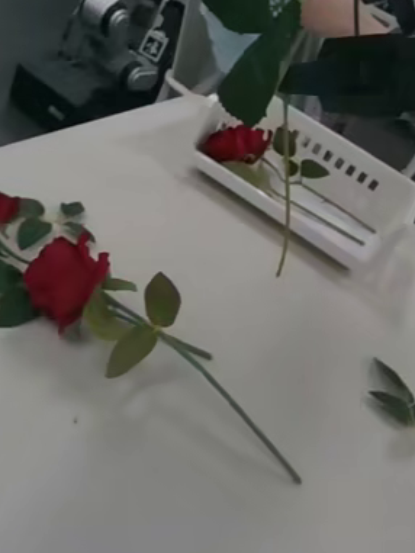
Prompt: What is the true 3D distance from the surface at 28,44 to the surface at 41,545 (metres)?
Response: Straight line: 3.046 metres.

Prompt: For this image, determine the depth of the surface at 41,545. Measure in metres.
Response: Roughly 0.381 metres from the viewpoint.

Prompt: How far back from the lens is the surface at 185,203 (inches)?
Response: It's roughly 32.4 inches from the lens.

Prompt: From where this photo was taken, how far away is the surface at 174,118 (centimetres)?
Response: The surface at 174,118 sits about 107.0 centimetres away.

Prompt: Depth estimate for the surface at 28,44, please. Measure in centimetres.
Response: Maybe 294.9 centimetres.

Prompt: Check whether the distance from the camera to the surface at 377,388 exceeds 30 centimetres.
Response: yes

